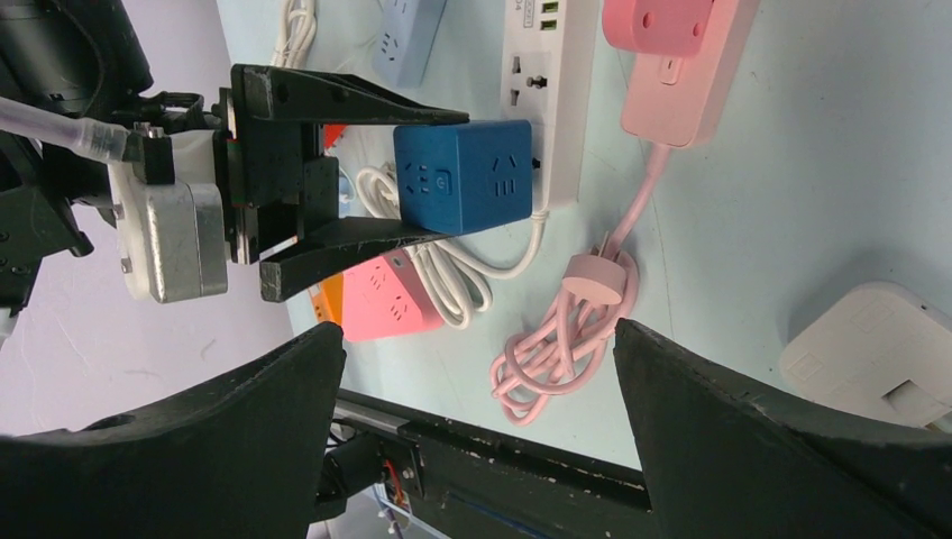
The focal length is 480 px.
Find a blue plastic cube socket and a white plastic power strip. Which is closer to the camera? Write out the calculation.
Blue plastic cube socket: at (464, 162), depth ≈ 25.4 cm
White plastic power strip: at (554, 25), depth ≈ 28.0 cm
Depths: 25.4 < 28.0
Closer: blue plastic cube socket
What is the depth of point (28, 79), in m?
0.208
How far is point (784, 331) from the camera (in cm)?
25.0
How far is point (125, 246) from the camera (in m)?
0.163
